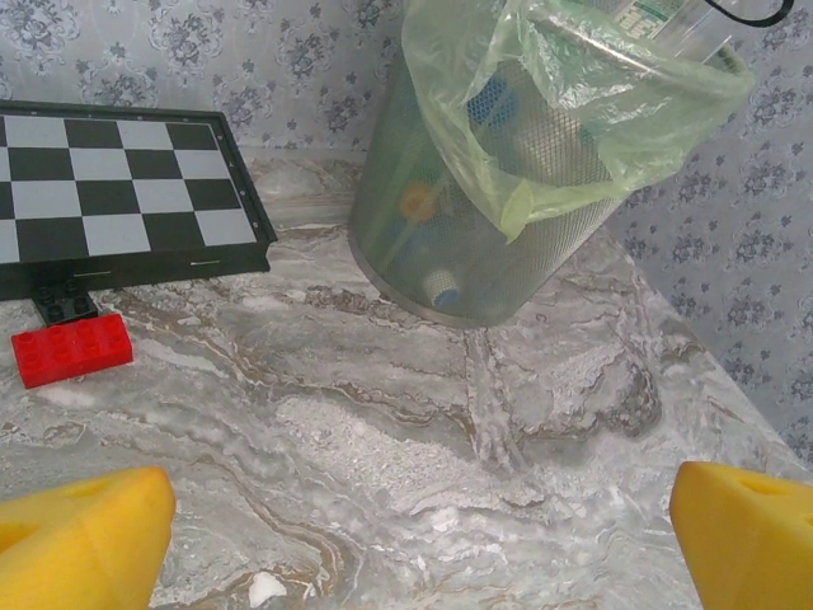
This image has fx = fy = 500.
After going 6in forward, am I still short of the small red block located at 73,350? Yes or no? Yes.
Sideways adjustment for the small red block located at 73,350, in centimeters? Left by 22.9cm.
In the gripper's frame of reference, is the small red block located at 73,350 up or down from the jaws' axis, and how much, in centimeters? Down by 9.6cm.
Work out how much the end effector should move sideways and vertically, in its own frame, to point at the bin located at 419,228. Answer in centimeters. Right by 0.1cm, then down by 4.9cm.
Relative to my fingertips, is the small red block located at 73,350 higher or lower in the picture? Higher.
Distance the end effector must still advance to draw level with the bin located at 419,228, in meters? About 0.334m.
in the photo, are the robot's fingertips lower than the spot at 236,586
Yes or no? No.
